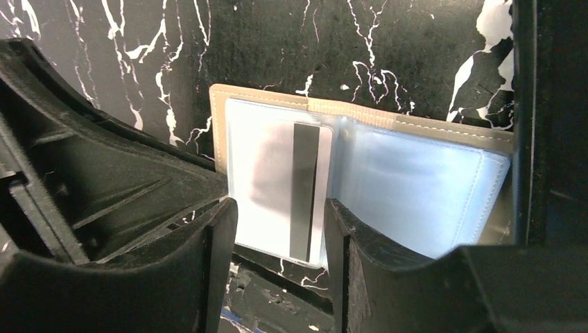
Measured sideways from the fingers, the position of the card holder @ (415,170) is 6.2 centimeters to the right.
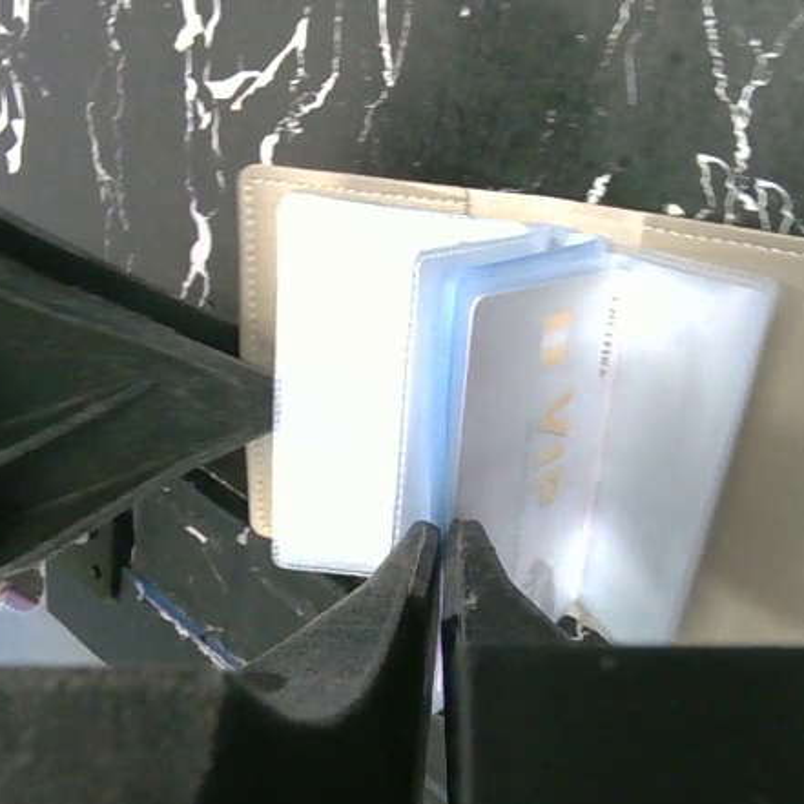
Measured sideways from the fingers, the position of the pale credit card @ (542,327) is 2.0 centimeters to the right.
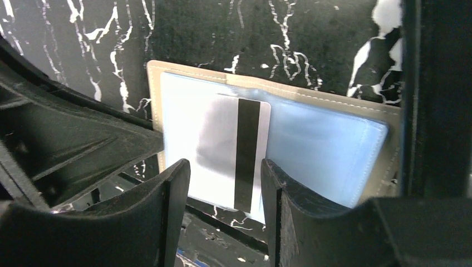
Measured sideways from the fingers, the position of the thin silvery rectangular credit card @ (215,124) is 0.5 centimeters to the left.
